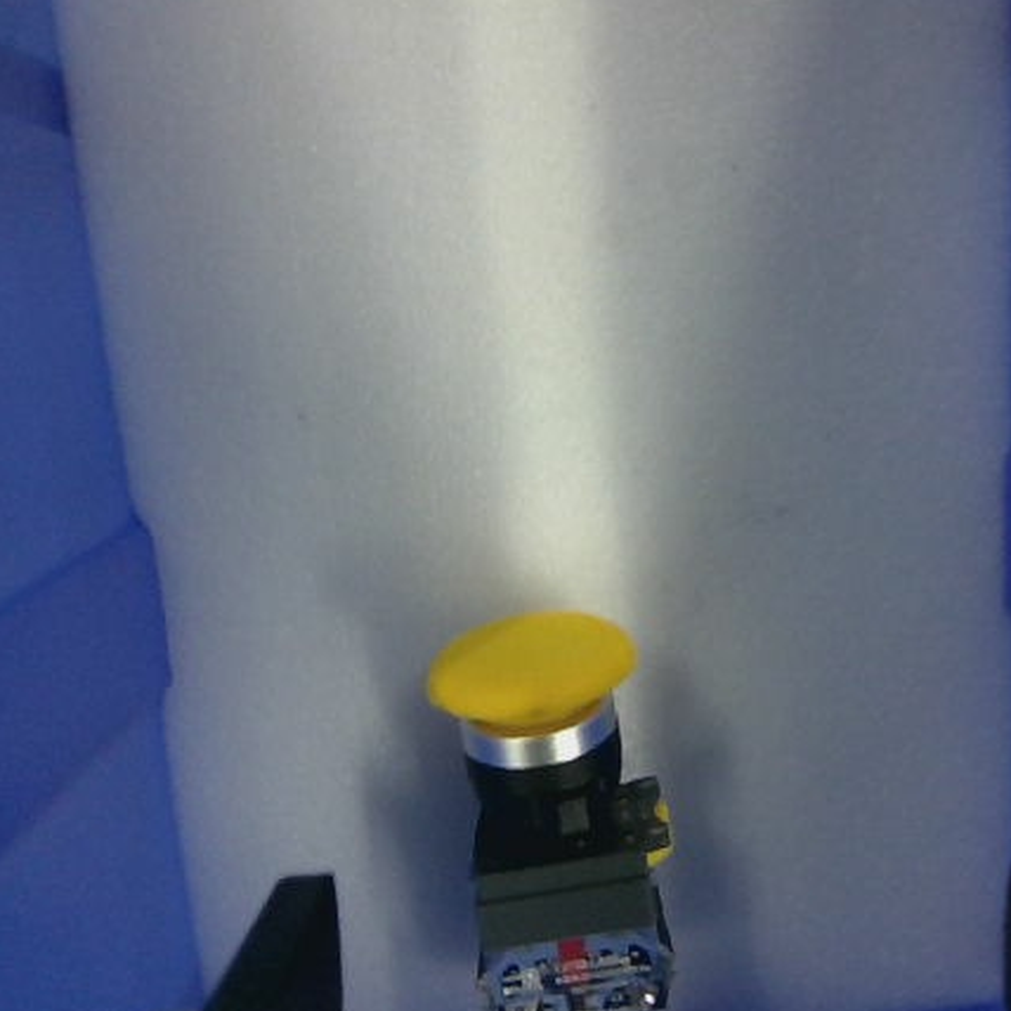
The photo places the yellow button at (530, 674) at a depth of 8 in.
